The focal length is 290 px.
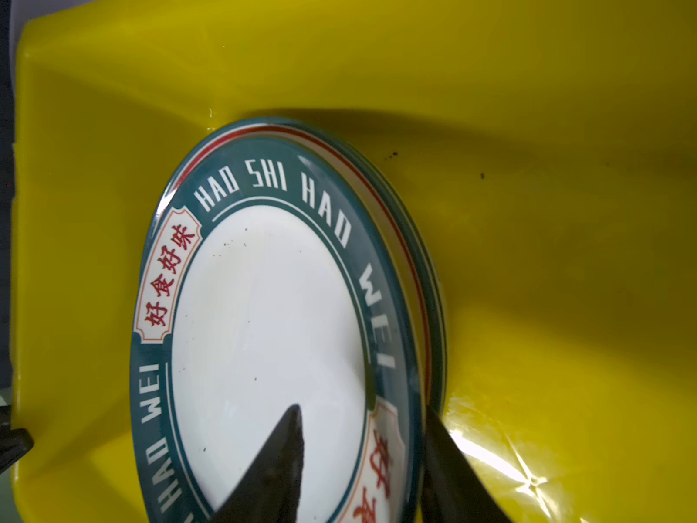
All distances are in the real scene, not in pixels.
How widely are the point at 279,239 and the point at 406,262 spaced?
68mm

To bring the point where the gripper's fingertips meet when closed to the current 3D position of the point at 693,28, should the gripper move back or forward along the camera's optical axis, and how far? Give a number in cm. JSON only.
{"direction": "back", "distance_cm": 4.7}

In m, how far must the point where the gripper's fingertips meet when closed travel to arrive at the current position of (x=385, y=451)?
0.011

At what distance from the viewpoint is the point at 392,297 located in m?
0.085

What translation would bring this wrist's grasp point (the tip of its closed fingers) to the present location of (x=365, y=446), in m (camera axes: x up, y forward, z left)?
(-0.014, 0.012, -0.003)

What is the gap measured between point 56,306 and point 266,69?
0.175 meters

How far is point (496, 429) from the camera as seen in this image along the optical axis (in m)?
0.130

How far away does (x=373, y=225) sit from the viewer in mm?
92

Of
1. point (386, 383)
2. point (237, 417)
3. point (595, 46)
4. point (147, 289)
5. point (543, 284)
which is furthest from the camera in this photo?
point (147, 289)

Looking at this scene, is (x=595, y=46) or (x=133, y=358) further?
(x=133, y=358)

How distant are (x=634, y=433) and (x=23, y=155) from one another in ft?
0.963

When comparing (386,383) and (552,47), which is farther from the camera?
(386,383)

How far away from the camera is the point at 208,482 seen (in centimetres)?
16.3

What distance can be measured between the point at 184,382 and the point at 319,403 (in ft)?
0.332

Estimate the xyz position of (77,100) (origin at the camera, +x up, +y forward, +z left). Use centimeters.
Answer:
(7.9, 15.8, 14.1)

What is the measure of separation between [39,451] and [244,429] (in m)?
0.131

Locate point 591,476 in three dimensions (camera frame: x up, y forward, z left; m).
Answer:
(-0.080, 0.113, -0.097)

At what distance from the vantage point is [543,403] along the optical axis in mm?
120

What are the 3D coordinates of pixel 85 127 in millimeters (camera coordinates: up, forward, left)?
(68, 164, 142)

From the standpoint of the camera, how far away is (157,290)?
0.609 feet

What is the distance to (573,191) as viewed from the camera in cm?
11.1

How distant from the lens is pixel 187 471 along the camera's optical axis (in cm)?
17.0

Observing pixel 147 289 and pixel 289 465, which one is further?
pixel 147 289

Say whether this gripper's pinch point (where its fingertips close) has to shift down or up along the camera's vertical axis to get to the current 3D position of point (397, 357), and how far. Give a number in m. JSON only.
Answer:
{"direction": "up", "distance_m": 0.023}

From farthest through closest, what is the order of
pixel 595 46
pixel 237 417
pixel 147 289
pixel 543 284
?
1. pixel 147 289
2. pixel 237 417
3. pixel 543 284
4. pixel 595 46

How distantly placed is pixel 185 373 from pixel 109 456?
0.268 feet

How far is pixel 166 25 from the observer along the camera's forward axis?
0.301 feet
